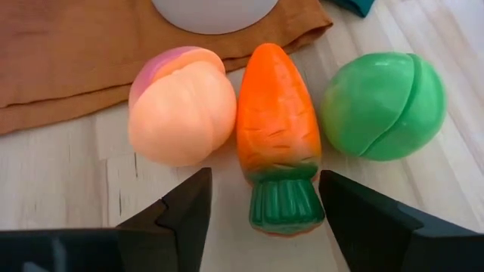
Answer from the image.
Could you check if the green round toy fruit at (382,112) is to the left or right of the toy carrot in this image?
=> Right.
Is the toy carrot too wide to be grasped by fingers that can open only to 7 cm? (Y/N)
=> N.
To reach the toy peach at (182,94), which way would the toy carrot need to slide across the image, right or left?
=> Left.
